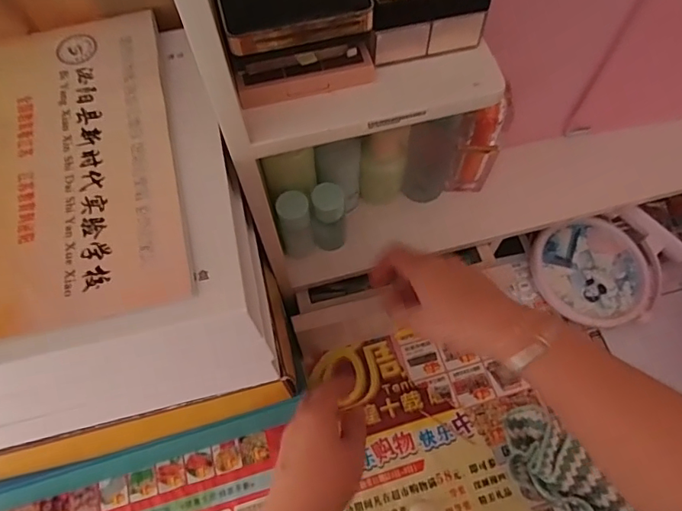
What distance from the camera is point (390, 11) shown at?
26.8 centimetres

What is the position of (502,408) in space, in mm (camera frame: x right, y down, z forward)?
(159, 151, 497)

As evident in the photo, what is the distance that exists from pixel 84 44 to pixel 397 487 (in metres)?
0.434

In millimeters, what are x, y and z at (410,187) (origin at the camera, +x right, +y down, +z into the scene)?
(68, -66, 490)

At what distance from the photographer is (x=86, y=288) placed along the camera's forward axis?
0.239 m

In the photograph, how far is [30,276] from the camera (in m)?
0.243

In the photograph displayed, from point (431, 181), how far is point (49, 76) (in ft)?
1.052

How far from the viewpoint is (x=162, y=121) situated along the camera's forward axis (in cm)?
28.1

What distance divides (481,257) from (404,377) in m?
0.144

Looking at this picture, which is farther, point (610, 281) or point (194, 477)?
point (610, 281)

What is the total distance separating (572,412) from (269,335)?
20.6 centimetres

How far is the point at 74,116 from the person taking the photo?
28.5cm

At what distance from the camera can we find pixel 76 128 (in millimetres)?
282

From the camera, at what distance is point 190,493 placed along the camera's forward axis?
47.1cm

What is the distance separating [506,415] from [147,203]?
39.6 cm

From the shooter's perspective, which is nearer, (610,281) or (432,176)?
(432,176)

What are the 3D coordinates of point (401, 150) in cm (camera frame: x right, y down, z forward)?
(5.3, -9.2, 44.0)

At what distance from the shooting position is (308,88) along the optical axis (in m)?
0.280

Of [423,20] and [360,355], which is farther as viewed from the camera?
[360,355]

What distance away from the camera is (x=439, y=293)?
1.126ft

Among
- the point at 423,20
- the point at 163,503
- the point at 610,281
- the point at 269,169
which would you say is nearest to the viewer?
the point at 423,20

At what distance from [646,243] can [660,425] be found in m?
0.322

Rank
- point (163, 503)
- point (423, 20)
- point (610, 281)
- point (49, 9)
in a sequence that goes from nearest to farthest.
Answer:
1. point (423, 20)
2. point (49, 9)
3. point (163, 503)
4. point (610, 281)
